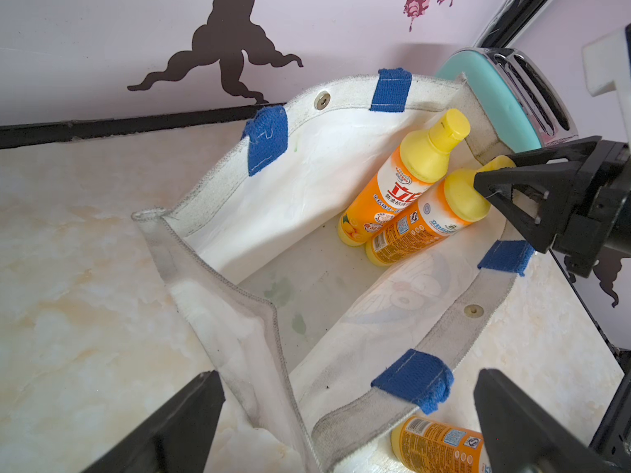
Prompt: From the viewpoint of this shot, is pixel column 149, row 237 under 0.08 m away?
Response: Nope.

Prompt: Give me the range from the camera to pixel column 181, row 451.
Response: About 0.087 m from the camera.

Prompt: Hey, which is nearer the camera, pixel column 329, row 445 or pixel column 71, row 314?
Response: Pixel column 329, row 445, it seems.

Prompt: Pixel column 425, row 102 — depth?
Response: It's roughly 0.265 m from the lens.

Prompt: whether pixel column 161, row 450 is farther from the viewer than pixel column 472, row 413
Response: Nope.

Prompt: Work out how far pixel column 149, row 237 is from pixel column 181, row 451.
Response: Approximately 0.094 m.

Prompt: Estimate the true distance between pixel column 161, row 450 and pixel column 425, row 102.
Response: Estimated: 0.299 m.

